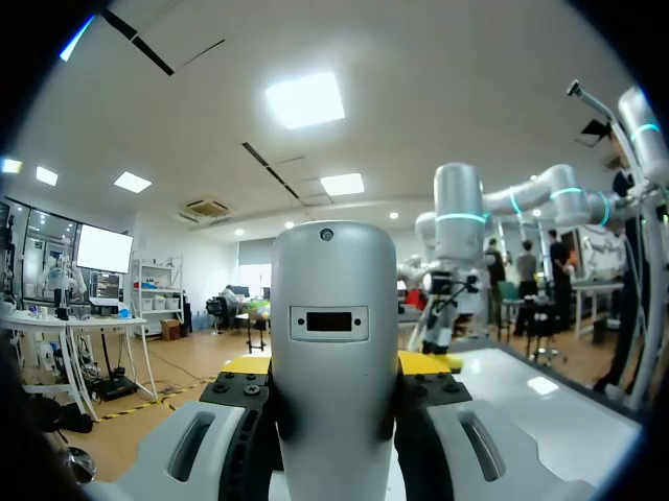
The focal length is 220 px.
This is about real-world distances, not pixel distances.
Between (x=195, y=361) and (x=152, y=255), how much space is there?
2.638m

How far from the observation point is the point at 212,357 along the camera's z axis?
8.557ft

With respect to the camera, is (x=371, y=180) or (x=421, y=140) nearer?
(x=421, y=140)

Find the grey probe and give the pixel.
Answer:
(332, 335)

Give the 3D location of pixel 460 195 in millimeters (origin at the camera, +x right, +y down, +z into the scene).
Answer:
(220, -115, 352)

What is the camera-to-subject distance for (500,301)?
6.526 feet

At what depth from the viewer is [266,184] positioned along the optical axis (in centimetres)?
317.1

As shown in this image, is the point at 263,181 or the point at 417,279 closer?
the point at 417,279

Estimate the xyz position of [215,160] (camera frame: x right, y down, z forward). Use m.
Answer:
(-1.577, -1.253, 2.296)

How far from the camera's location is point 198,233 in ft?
15.226

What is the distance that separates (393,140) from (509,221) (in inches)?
137.25

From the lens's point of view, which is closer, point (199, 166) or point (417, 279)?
point (417, 279)

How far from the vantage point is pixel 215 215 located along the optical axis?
4.069 meters

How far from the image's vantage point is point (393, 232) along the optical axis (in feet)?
16.825

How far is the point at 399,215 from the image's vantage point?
4619mm

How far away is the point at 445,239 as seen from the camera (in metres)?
0.370

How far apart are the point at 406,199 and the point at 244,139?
2.975m

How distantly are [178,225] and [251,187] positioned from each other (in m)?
2.512
